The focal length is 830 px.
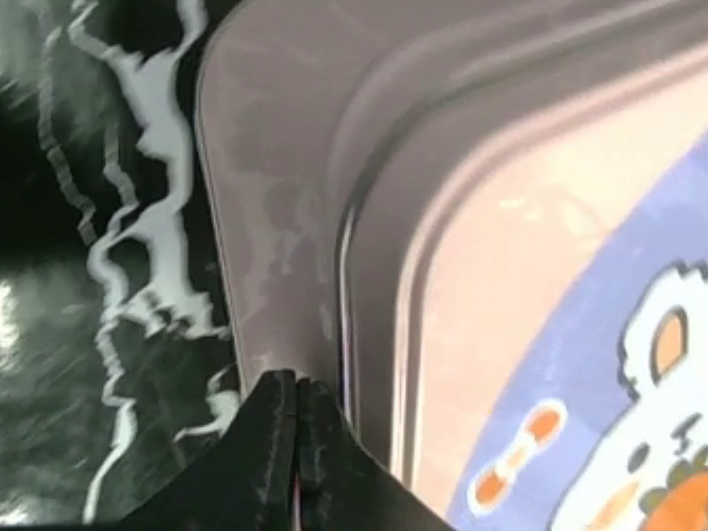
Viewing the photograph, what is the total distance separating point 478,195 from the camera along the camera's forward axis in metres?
0.111

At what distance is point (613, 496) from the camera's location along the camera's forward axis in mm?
184

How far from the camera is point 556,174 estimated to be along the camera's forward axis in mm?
119

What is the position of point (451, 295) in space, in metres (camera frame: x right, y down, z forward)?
(0.014, 0.004, 0.117)

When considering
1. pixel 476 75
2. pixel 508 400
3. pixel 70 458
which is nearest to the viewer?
pixel 476 75

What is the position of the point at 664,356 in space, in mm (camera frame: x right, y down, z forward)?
(62, 18, 168)

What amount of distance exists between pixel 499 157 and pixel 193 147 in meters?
0.070

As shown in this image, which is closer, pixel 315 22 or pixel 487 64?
pixel 487 64

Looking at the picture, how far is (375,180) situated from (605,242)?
44 mm

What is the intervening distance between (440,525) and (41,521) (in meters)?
0.127

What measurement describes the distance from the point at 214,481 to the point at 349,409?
4.2 centimetres

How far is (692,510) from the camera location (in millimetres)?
215

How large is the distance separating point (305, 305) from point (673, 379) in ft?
0.281

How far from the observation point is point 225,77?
14.8 cm

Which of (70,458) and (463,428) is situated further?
(70,458)

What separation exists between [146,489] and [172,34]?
0.104 meters

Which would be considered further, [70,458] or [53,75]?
[70,458]

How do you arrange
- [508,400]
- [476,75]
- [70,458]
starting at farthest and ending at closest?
[70,458] > [508,400] > [476,75]

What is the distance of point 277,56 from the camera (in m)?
0.139

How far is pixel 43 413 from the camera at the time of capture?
164 millimetres

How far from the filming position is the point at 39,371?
0.159 metres

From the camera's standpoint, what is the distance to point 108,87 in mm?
143

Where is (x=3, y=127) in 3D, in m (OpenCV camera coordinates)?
(-0.059, -0.023, 0.135)
